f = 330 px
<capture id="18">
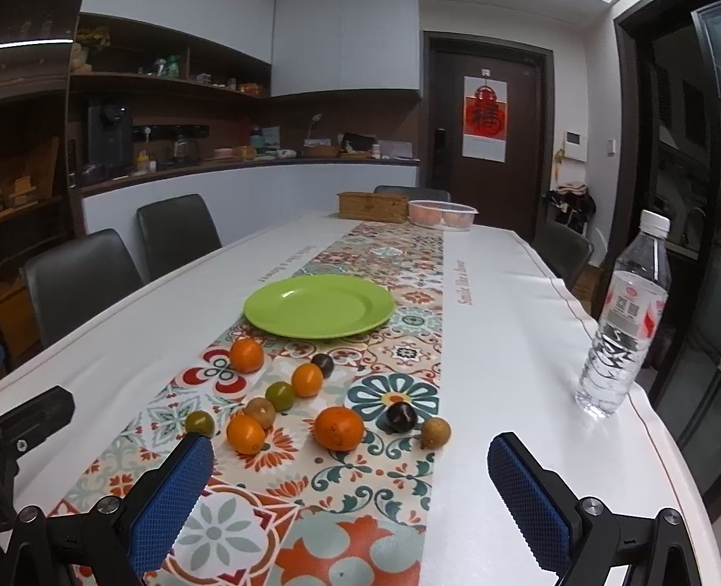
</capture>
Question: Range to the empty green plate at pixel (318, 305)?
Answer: The estimated depth of the empty green plate at pixel (318, 305) from the camera is 49.7 centimeters.

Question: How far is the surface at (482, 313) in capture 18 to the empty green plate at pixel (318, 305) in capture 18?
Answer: Measured point to point, the surface at (482, 313) in capture 18 and the empty green plate at pixel (318, 305) in capture 18 are 25.6 centimeters apart.

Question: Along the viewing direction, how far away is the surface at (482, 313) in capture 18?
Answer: The surface at (482, 313) in capture 18 lies at roughly 50.8 centimeters from the camera.

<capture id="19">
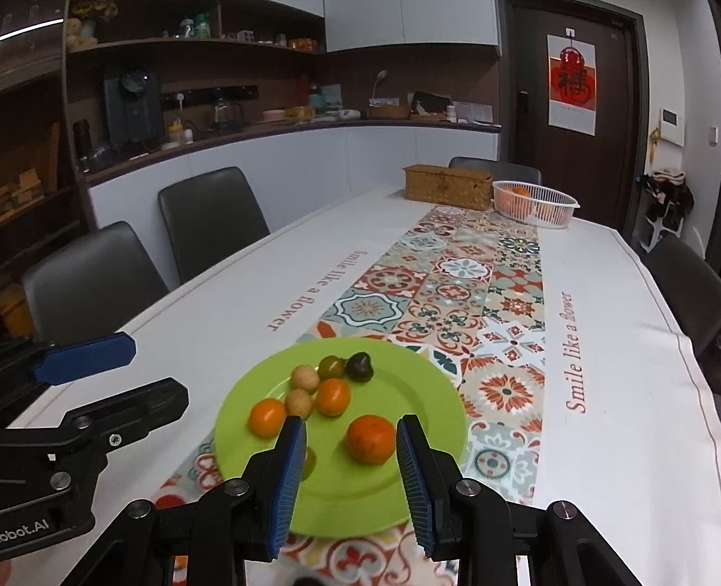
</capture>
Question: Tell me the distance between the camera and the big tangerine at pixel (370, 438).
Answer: The camera is separated from the big tangerine at pixel (370, 438) by 22.8 centimeters.

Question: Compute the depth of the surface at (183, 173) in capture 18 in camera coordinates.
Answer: The distance between the lens and the surface at (183, 173) in capture 18 is 123.0 centimeters.

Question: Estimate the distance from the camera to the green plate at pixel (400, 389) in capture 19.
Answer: The depth at the green plate at pixel (400, 389) in capture 19 is 30.6 centimeters.

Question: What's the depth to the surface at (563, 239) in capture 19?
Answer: Relative to the camera, the surface at (563, 239) in capture 19 sits at a depth of 71.2 centimeters.

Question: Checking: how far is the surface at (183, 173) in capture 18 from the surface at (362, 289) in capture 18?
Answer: The actual distance between the surface at (183, 173) in capture 18 and the surface at (362, 289) in capture 18 is close to 114.9 centimeters.

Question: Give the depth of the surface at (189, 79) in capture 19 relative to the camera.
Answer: The surface at (189, 79) in capture 19 sits 122.7 centimeters from the camera.

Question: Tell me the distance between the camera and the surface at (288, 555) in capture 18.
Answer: The surface at (288, 555) in capture 18 lies at roughly 15.9 centimeters from the camera.

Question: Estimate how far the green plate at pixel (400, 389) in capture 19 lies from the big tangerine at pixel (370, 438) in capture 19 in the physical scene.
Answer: The direct distance between the big tangerine at pixel (370, 438) in capture 19 and the green plate at pixel (400, 389) in capture 19 works out to 8.5 centimeters.

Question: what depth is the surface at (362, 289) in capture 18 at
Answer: The surface at (362, 289) in capture 18 is at a depth of 53.7 centimeters.

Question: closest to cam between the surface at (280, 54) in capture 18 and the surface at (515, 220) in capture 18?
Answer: Depth-wise, of the surface at (280, 54) in capture 18 and the surface at (515, 220) in capture 18, the nearer is the surface at (280, 54) in capture 18.

